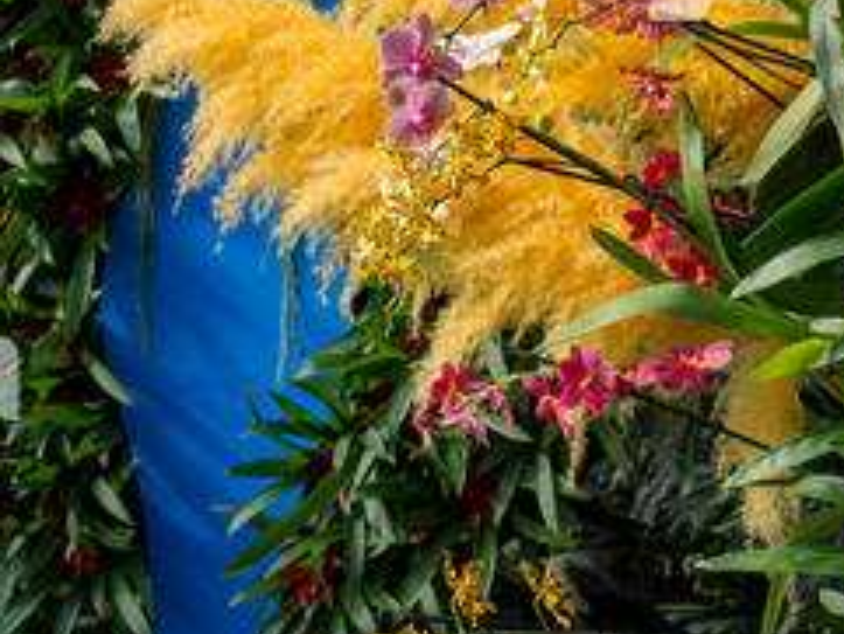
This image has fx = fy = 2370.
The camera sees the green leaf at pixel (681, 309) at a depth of 6.1 feet.
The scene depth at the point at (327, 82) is 7.1 feet.
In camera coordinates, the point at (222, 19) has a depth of 7.2 feet.
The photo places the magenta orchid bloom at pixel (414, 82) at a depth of 6.5 feet.
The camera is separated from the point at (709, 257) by 6.6 feet.
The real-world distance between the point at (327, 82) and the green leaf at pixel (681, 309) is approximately 1.5 feet.
